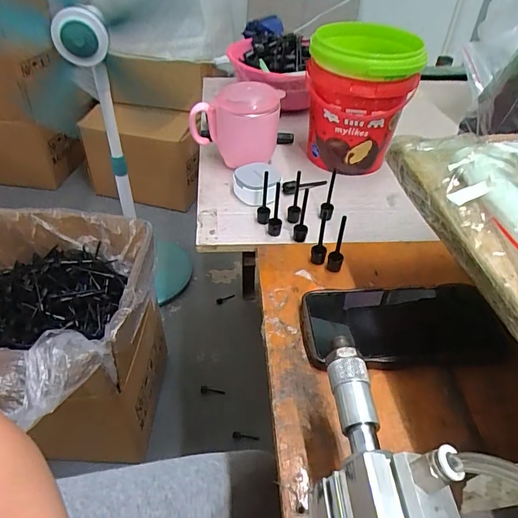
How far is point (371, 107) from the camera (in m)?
0.484
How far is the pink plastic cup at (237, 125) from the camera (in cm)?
55.2
